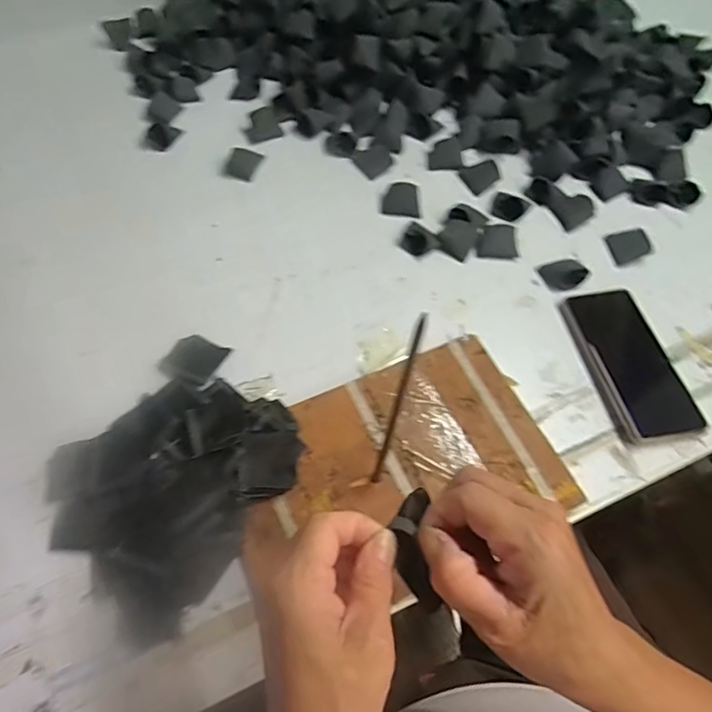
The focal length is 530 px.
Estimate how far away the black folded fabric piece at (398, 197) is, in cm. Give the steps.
Opposite edges: (380, 200), (419, 200)
Physical size across the view ≈ 4.4 cm
Size in pixels = 419 - 380 = 39 px
Depth = focal length · physical size / size in pixels = 530 · 4.4 / 39 = 59.8 cm
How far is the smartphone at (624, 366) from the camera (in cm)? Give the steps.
Opposite edges: (585, 294), (668, 437)
Physical size across the view ≈ 15.9 cm
Size in pixels = √((668 - 585)² + (437 - 294)²) = 165 px
Depth = focal length · physical size / size in pixels = 530 · 15.9 / 165 = 51.1 cm
